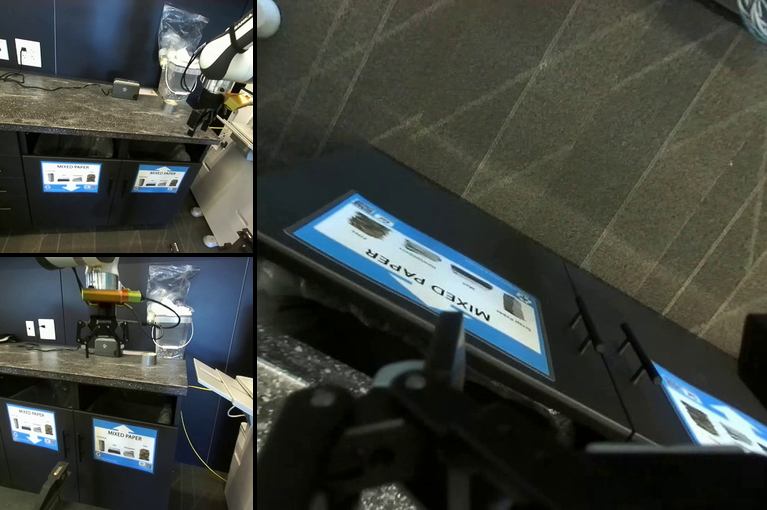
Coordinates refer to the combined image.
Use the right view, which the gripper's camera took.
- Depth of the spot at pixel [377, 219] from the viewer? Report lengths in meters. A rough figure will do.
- Around 0.64m.
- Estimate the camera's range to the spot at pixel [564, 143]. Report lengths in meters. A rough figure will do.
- Around 1.03m.
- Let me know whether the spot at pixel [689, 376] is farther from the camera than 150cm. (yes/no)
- No.
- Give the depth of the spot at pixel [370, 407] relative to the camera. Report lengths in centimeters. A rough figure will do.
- Around 11cm.
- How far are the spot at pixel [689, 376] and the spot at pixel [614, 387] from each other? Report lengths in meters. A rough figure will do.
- Around 0.27m.
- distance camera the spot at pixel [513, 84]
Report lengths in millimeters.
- Around 1007mm.
